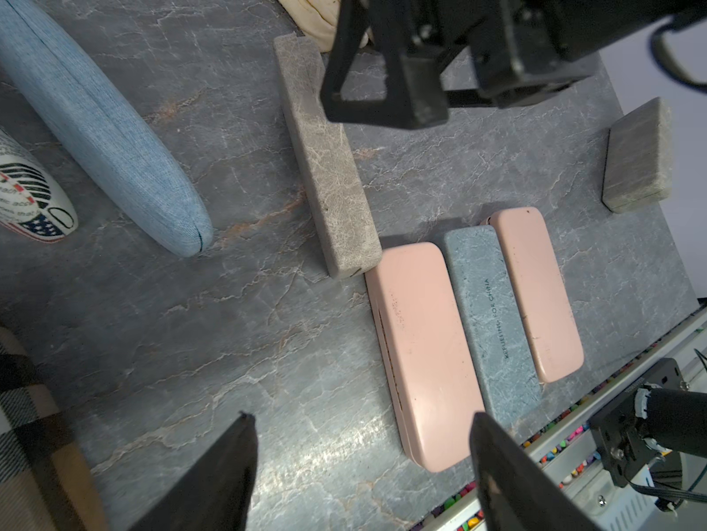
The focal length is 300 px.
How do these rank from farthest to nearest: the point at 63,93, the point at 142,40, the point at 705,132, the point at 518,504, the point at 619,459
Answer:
the point at 705,132, the point at 619,459, the point at 142,40, the point at 63,93, the point at 518,504

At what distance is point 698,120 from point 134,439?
0.773 m

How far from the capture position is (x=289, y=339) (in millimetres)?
228

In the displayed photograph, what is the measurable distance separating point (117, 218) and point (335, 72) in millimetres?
177

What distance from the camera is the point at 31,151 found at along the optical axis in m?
0.192

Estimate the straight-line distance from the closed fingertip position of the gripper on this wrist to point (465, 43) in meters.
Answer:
0.125

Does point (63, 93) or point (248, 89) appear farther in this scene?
point (248, 89)

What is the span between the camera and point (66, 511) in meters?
0.138

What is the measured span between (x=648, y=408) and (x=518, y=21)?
0.437 metres

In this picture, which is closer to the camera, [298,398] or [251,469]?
[251,469]

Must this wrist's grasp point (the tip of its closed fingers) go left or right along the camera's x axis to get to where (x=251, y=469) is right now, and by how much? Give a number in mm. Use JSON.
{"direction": "left", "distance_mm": 34}

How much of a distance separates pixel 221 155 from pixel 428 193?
19.6 centimetres

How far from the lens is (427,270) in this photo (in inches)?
9.73

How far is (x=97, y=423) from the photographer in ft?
0.587

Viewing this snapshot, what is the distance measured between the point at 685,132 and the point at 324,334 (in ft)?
2.086

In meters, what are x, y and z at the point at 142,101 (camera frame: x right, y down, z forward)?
(-0.157, -0.115, 0.222)

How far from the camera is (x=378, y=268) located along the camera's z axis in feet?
0.765

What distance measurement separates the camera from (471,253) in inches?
10.55

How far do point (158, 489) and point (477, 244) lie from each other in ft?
0.947

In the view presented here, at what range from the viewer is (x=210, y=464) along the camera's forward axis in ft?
0.255

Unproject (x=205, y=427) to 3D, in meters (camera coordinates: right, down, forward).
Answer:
(-0.097, 0.099, 0.198)

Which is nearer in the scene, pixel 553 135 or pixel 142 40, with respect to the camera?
pixel 142 40

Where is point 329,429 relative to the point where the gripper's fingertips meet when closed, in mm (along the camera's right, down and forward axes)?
(-19, 66, 130)

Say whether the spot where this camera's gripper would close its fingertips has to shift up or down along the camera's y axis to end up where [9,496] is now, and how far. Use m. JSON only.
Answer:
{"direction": "down", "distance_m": 0.036}

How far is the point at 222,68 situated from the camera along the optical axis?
250 millimetres

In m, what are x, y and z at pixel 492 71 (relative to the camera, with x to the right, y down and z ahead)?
(0.044, -0.057, 0.092)

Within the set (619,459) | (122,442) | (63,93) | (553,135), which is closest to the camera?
(63,93)
